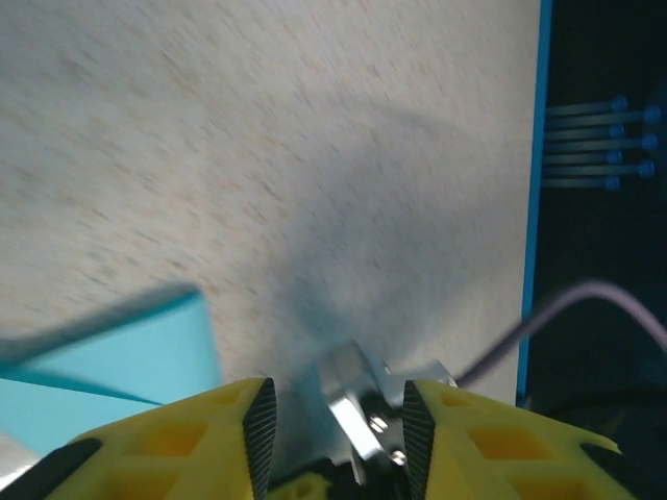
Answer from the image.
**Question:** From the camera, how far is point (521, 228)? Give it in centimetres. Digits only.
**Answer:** 56.7

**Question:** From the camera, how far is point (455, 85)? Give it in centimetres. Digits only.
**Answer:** 36.3

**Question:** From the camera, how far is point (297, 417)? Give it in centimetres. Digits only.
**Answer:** 23.8

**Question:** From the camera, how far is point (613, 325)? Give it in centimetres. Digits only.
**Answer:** 61.4

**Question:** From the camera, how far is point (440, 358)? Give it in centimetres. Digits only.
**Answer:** 39.0

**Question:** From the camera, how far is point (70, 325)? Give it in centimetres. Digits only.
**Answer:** 14.1

